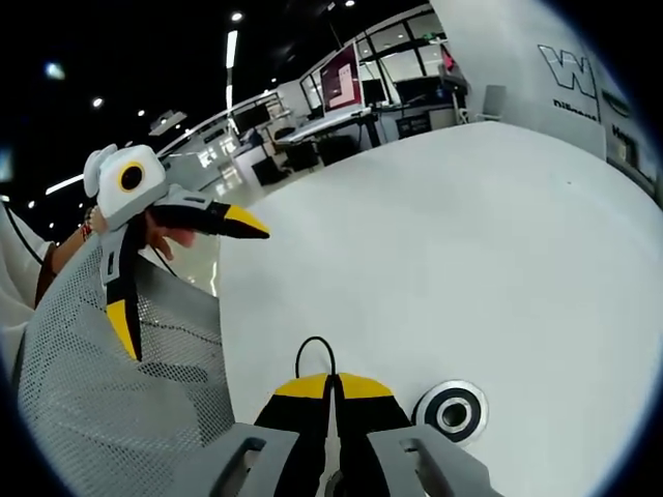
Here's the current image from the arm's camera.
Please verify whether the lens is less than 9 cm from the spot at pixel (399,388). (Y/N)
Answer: N
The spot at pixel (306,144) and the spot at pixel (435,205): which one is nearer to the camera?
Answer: spot at pixel (435,205)
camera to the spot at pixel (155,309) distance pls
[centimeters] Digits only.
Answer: 17.1
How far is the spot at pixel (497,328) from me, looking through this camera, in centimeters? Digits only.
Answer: 12.0
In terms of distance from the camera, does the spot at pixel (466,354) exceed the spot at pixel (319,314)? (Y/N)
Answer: N
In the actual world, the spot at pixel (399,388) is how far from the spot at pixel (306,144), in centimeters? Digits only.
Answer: 348.0
